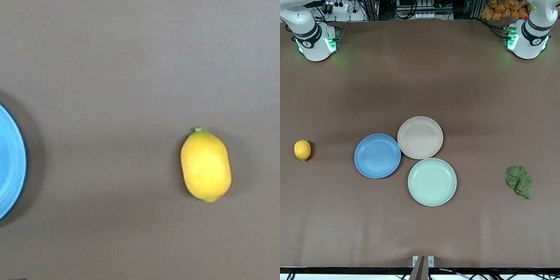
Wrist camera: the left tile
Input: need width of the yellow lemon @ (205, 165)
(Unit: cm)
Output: 6.1
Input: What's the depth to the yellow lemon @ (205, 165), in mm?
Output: 564
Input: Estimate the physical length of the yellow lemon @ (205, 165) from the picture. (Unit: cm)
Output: 9.3
